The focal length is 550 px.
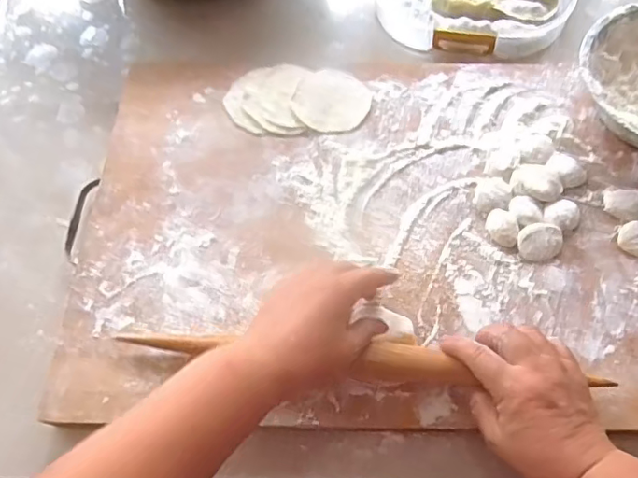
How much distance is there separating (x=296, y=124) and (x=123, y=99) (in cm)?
17.5

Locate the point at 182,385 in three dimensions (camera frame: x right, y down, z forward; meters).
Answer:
(-0.073, 0.080, 0.302)

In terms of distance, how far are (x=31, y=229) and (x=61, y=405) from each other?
7.25 inches

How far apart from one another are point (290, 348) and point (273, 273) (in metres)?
0.140

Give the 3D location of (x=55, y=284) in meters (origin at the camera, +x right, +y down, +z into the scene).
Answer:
(-0.225, 0.041, 0.503)

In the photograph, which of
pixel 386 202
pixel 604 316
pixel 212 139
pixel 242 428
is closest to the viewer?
pixel 242 428

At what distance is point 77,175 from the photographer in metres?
0.563

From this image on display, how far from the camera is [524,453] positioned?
0.330 metres

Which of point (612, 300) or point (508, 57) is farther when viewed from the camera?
point (508, 57)

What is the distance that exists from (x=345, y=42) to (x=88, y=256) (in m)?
0.343

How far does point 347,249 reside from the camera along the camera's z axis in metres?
0.467

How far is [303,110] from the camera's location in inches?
21.13

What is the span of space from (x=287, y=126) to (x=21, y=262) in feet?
0.877

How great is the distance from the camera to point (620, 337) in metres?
0.399

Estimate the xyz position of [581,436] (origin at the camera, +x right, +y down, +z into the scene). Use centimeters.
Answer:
(16.6, 12.5, 31.9)

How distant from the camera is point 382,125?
1.719 feet

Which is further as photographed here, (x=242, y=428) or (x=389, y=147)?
(x=389, y=147)

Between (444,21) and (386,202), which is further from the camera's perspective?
(444,21)

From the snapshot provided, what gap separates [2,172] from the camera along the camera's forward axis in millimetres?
574

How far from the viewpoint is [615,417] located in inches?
14.69

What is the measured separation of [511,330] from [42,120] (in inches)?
19.97

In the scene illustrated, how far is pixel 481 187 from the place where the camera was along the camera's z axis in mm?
476

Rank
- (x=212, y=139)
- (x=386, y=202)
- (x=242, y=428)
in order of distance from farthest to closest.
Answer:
(x=212, y=139) → (x=386, y=202) → (x=242, y=428)
